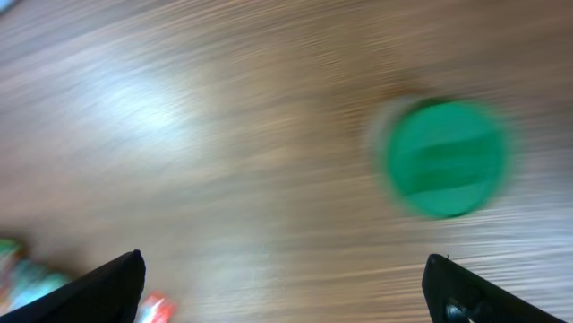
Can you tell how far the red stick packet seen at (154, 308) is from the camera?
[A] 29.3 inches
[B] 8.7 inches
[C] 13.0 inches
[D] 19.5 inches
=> C
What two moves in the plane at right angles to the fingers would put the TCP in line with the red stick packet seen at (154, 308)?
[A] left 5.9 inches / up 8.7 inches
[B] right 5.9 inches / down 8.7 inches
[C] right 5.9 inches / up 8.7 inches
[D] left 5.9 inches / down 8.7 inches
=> D
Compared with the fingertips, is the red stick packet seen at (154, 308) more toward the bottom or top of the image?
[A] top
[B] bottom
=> B
